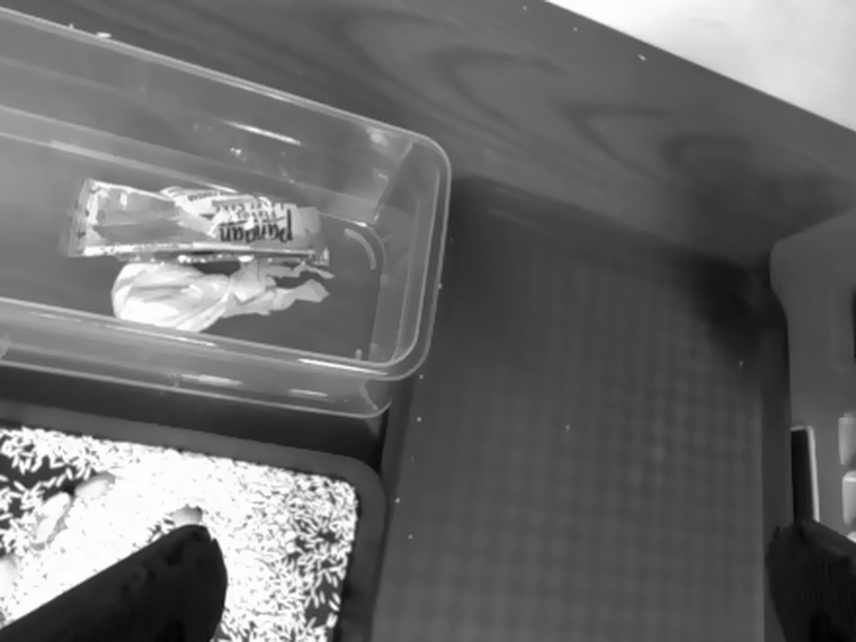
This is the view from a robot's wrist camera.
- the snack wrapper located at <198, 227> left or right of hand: left
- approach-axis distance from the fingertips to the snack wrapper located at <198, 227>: 27.4cm
